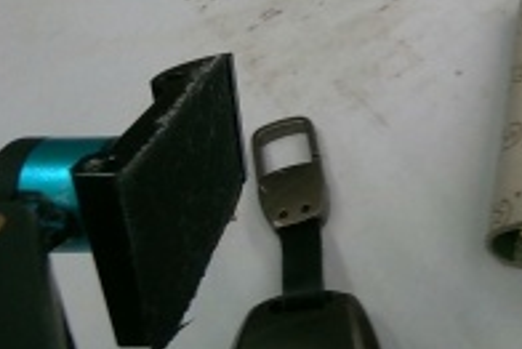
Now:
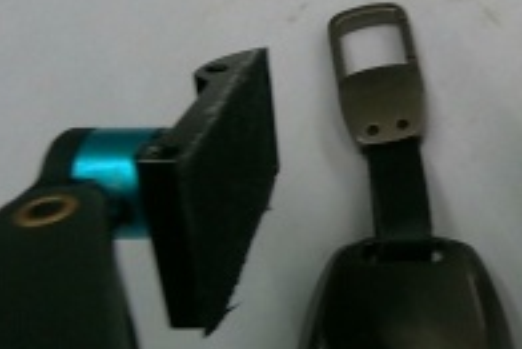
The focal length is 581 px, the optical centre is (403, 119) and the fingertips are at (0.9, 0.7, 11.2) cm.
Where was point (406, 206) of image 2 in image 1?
[304, 270]
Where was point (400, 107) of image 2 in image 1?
[304, 195]
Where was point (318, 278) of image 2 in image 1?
[236, 331]
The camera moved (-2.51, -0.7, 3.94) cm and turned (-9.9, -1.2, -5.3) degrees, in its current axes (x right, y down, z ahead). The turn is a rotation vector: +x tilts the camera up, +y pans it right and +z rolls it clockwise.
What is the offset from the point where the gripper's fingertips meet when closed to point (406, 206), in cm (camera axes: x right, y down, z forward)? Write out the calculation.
In image 1: (304, 270)
Lens distortion: small
With the camera's turn undone = (304, 270) rotated by (9.9, 1.2, 5.3) degrees = (311, 157)
Disparity in x = 311 − 406 = -95 px
Pixels from centre = 311 − 403 = -92 px
Depth = (focal length × move right − pixels from centre × move ahead) ÷ disparity = (581 × (-2.51) − (-92) × 3.94) ÷ (-95) = (-1458.31 − (-362.48)) ÷ (-95) = -1095.83 ÷ (-95) = 11.5 cm
Right of the camera = (x − centre x) × depth ÷ focal length = (406 − 403) × 11.5 ÷ 581 = 0.1 cm
Down from the camera = (y − centre y) × depth ÷ focal length = (206 − 119) × 11.5 ÷ 581 = 1.7 cm
From the fingertips = (right, down, depth) − fingertips = (0.1, 1.7, 11.5) − (0.9, 0.7, 11.2) = (-0.8, 1.0, 0.3) cm
Would closing now pinch that exact spot? maybe
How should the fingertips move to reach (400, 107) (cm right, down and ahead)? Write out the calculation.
In image 1: (304, 195)
Lens distortion: small
With the camera's turn undone = (304, 195) rotated by (9.9, 1.2, 5.3) degrees = (315, 85)
Disparity in x = 315 − 400 = -85 px
Pixels from centre = 315 − 403 = -88 px
Depth = (focal length × move right − pixels from centre × move ahead) ÷ disparity = (581 × (-2.51) − (-88) × 3.94) ÷ (-85) = (-1458.31 − (-346.72)) ÷ (-85) = -1111.59 ÷ (-85) = 13.1 cm
Right of the camera = (x − centre x) × depth ÷ focal length = (400 − 403) × 13.1 ÷ 581 = -0.1 cm
Down from the camera = (y − centre y) × depth ÷ focal length = (107 − 119) × 13.1 ÷ 581 = -0.3 cm
From the fingertips = (right, down, depth) − fingertips = (-0.1, -0.3, 13.1) − (0.9, 0.7, 11.2) = (-1.0, -1.0, 1.9) cm
Would closing now pinch that exact spot? no
